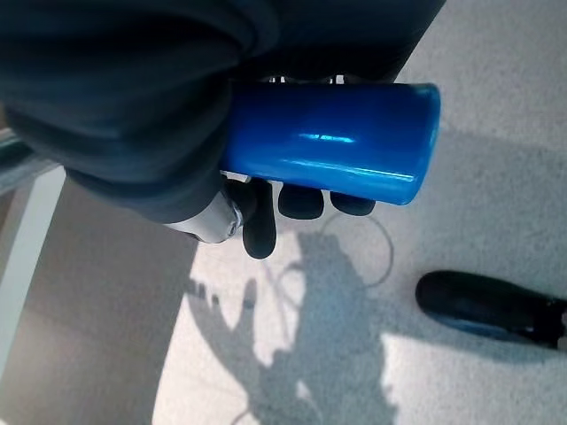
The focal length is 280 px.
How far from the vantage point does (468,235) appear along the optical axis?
0.355 meters

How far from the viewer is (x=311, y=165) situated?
8.3 centimetres

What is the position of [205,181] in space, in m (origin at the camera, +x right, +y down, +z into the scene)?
(-0.016, -0.012, 0.071)

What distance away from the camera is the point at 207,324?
15.90 inches

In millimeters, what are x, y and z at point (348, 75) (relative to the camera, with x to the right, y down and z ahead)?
(25, -48, 89)

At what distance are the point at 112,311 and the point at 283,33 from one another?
473 mm

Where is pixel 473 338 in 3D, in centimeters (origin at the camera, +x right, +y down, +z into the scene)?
(24.2, 13.2, 33.4)

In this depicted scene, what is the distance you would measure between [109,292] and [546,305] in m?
0.550

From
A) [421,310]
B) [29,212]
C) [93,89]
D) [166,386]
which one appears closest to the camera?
[93,89]

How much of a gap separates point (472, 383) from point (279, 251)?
0.904 ft

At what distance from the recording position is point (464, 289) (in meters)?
0.327

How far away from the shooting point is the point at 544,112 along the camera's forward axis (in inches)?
13.91

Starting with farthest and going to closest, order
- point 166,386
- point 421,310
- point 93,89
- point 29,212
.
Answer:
point 166,386, point 421,310, point 29,212, point 93,89

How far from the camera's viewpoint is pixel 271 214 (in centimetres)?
12.8

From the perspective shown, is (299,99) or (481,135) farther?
(481,135)

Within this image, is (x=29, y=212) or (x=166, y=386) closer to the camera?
(x=29, y=212)

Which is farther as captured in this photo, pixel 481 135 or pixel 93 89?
pixel 481 135

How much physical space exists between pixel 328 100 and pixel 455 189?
36.5cm

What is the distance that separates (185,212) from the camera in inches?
3.05

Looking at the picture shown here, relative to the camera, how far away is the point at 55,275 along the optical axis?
471 millimetres

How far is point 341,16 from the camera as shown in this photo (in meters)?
0.059

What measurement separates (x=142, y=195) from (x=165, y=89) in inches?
0.99

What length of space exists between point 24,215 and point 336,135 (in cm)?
30.3
